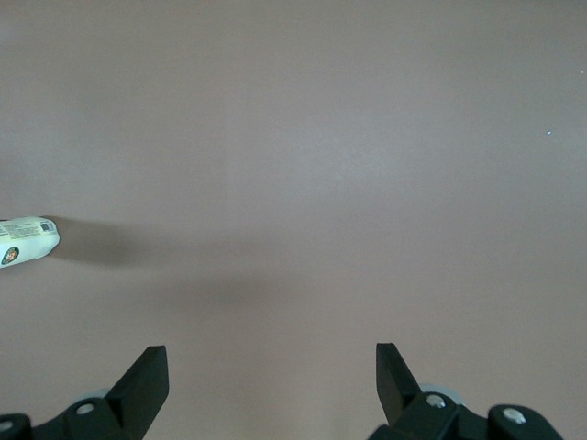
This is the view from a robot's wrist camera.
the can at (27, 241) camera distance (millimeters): 531
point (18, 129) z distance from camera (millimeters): 612
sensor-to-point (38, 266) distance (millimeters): 635
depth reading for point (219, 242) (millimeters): 638
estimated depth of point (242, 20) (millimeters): 602
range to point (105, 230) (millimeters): 632
